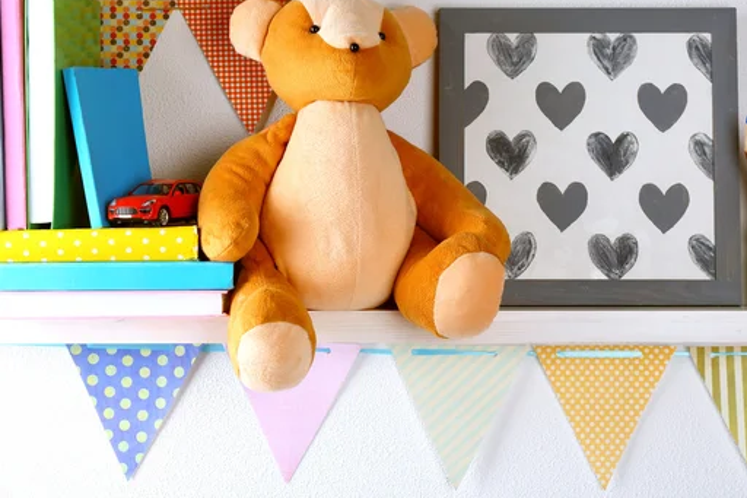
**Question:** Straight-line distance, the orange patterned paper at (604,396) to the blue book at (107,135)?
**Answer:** Approx. 0.54 m

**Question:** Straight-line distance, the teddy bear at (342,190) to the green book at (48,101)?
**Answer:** Approx. 0.26 m

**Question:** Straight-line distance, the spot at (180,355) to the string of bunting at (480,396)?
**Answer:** Approx. 0.29 m

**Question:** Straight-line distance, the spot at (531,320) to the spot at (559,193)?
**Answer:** Approx. 0.14 m

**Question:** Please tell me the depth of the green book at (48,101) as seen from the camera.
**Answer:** Approx. 1.32 m

